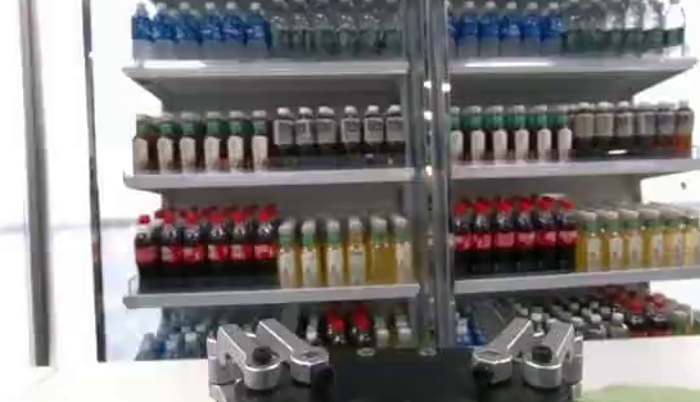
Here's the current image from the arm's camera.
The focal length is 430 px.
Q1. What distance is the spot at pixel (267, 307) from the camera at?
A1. Roughly 1511 mm.

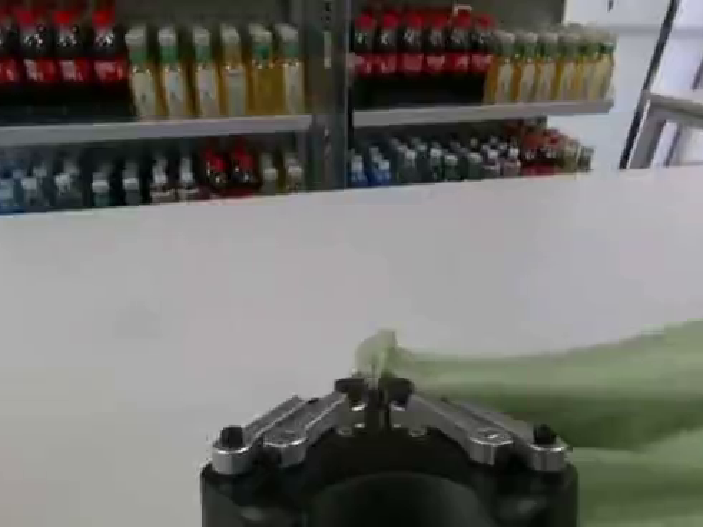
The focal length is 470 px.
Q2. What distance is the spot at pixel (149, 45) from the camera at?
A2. Roughly 1114 mm.

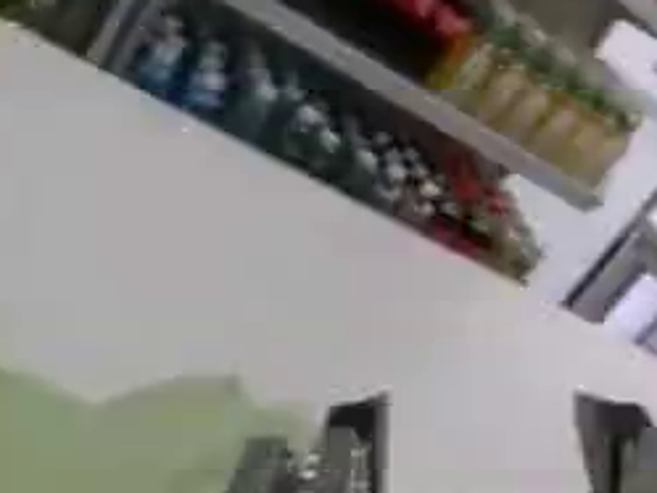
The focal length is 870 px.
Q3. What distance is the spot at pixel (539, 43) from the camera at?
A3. Roughly 1453 mm.

